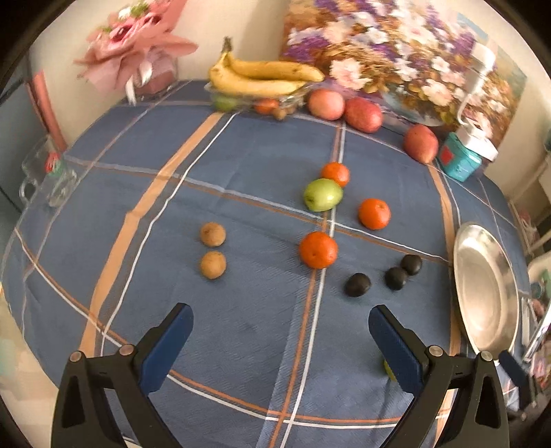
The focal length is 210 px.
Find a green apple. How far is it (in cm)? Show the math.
Location: (322, 193)
Edges: (312, 181), (332, 208)
Size in the image = √((332 - 312)² + (208 - 181)²) = 34 px
Physical size ≈ 3.6 cm
Depth = focal length × physical size / size in the image = 210 × 3.6 / 34 = 22.2 cm
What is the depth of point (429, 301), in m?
0.205
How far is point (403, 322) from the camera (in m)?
0.192
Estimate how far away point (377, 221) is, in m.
0.226
